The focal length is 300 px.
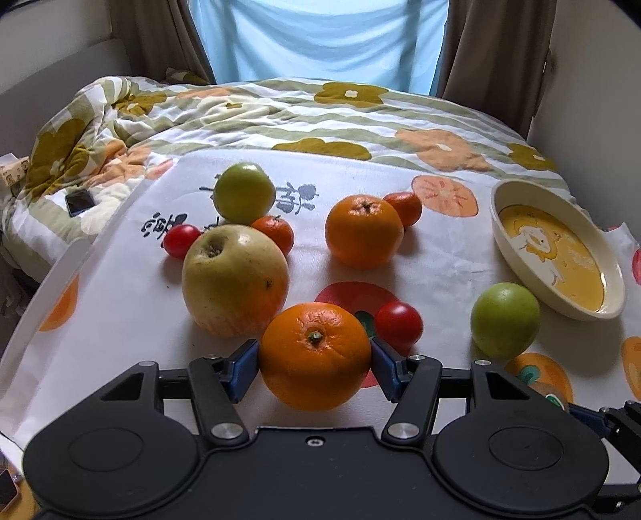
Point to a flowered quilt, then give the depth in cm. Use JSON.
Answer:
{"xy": [120, 120], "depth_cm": 77.3}

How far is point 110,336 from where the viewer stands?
18.9cm

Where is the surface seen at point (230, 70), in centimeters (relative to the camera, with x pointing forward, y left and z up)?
(130.3, 47.0, 114.1)

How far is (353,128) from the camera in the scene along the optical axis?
2.636 feet

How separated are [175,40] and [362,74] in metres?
1.033

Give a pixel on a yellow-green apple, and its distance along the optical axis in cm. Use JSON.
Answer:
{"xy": [234, 280], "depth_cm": 16.2}

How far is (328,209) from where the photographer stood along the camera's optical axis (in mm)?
284

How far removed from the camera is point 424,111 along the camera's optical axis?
3.026 feet

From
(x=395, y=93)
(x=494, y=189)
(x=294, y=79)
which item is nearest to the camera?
(x=494, y=189)

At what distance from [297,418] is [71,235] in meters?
0.679

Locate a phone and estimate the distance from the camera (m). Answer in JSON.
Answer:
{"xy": [79, 202], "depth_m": 0.600}

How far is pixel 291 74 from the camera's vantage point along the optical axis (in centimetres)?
130.7

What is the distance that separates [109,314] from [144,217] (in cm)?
12.0

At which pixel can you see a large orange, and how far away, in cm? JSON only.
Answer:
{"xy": [315, 355], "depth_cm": 11.9}

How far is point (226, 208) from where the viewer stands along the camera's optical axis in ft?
0.804

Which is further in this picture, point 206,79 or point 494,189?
point 206,79

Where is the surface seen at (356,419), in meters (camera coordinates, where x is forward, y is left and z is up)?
(0.165, -0.025, -0.086)

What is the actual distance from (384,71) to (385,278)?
4.909ft

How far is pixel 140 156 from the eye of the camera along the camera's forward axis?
745mm

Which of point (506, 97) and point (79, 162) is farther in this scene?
point (506, 97)

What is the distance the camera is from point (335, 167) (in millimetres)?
335
